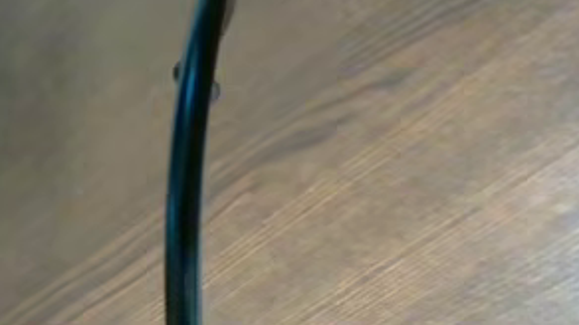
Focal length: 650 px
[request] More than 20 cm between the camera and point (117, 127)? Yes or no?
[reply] Yes.
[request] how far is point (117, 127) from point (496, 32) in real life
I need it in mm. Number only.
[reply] 216
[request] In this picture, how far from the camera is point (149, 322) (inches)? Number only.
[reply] 14.8
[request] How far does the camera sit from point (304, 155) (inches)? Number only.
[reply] 14.0
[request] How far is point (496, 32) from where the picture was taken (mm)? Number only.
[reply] 334
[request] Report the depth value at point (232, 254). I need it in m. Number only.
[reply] 0.364
